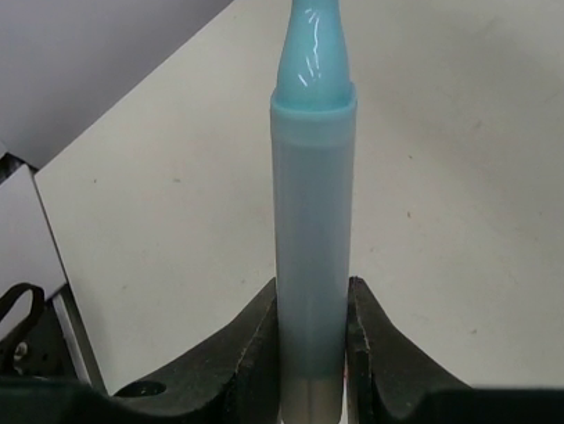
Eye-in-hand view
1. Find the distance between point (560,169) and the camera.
33.4 centimetres
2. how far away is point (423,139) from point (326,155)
32.5 centimetres
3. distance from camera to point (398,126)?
41.2 centimetres
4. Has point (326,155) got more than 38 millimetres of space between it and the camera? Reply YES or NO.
YES
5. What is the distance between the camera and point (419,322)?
33.6 centimetres
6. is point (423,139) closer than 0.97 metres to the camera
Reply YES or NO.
YES
